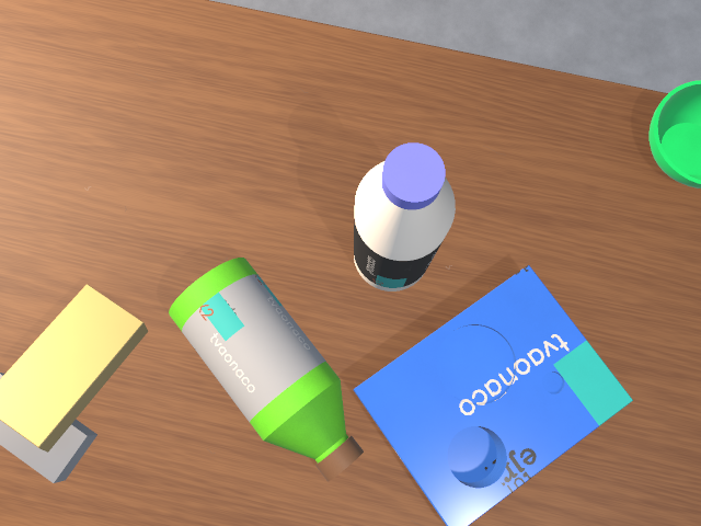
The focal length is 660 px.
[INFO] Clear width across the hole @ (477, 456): 38 millimetres
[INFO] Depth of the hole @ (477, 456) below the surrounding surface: 30 millimetres
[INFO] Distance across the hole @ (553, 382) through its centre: 15 millimetres
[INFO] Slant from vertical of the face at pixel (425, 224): 23°
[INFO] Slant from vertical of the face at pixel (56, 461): 90°
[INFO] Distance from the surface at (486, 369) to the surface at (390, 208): 160 millimetres
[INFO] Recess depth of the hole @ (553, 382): 3 millimetres
